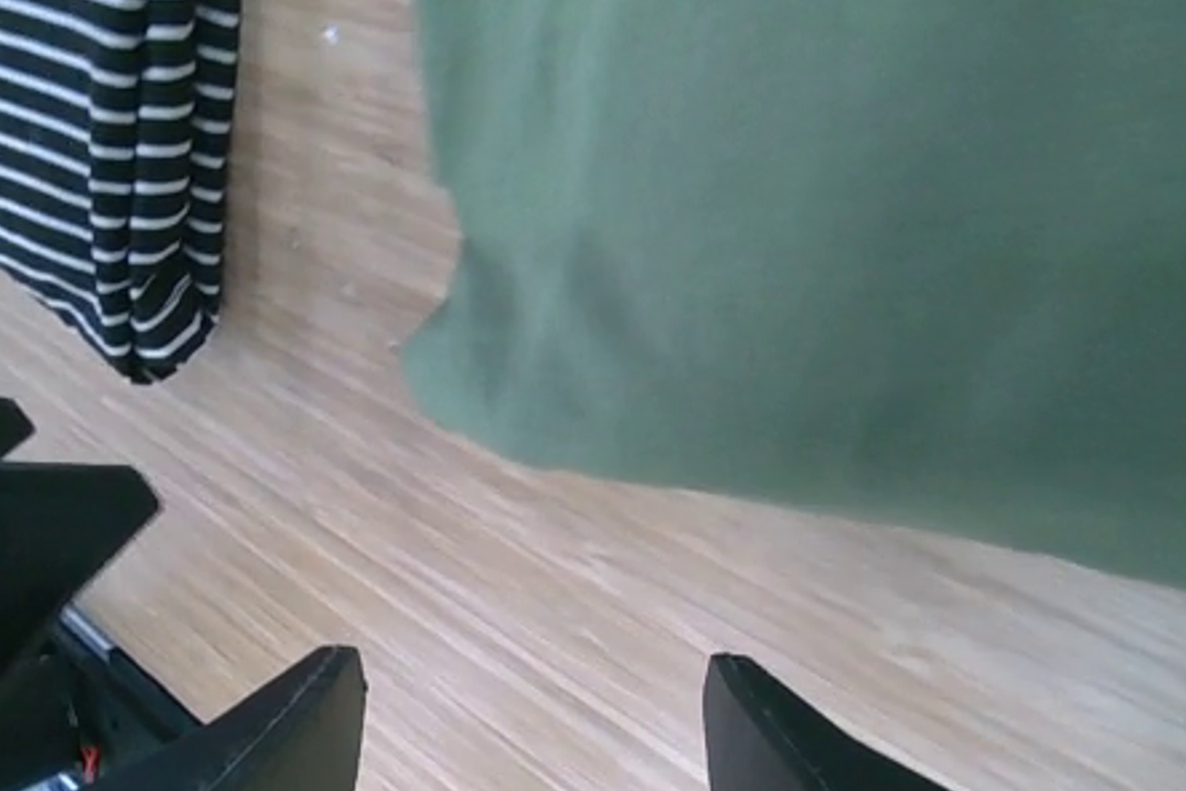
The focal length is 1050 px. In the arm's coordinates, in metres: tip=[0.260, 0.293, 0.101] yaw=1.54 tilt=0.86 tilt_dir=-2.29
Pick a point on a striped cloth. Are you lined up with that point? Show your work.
Striped cloth: at (41, 54)
Spot straight below the gripper: (823, 523)
Error right in the picture ≈ -0.224 m
Error up in the picture ≈ 0.093 m
Picture right, in the arm's axes = (cos(yaw), sin(yaw)) = (cos(1.54), sin(1.54)) = (0.031, 1.000)
Picture up, in the arm's axes = (-sin(yaw), cos(yaw)) = (-1.000, 0.031)
Move = error right × picture right + error up × picture up = -0.224 × (0.031, 1.000) + 0.093 × (-1.000, 0.031) = (-0.100, -0.221) m
Goal = tip + move = (0.260, 0.293) + (-0.100, -0.221) = (0.160, 0.072) m
Distance to move = √((-0.100)² + (-0.221)²) = 0.243 m
Lined up (within 0.02 m)? 0.243 ≥ 0.02, so no
